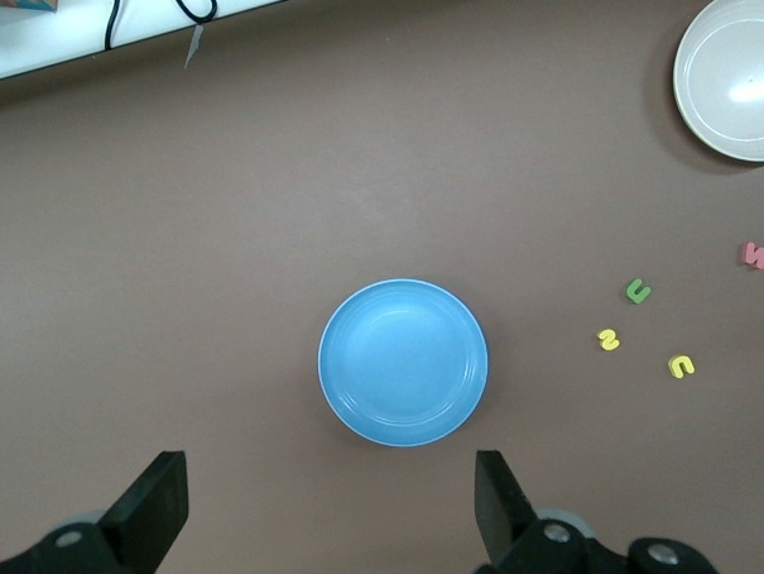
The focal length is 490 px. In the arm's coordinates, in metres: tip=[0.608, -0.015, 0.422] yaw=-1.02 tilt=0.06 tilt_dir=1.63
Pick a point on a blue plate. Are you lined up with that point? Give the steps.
Blue plate: at (403, 345)
Spot straight below the gripper: (374, 306)
Gap right in the image ≈ 0.034 m
Gap up in the image ≈ -0.048 m
Image right, in the arm's axes = (cos(yaw), sin(yaw)) = (cos(-1.02), sin(-1.02)) = (0.523, -0.852)
Image up, in the arm's axes = (-sin(yaw), cos(yaw)) = (0.852, 0.523)
Move = gap right · image right + gap up · image up = 0.034 · (0.523, -0.852) + (-0.048) · (0.852, 0.523) = (-0.023, -0.054) m
Goal = tip + move = (0.608, -0.015) + (-0.023, -0.054) = (0.585, -0.069) m
Distance to move = √((-0.023)² + (-0.054)²) = 0.059 m
Lined up (within 0.02 m)? 0.059 ≥ 0.02, so no
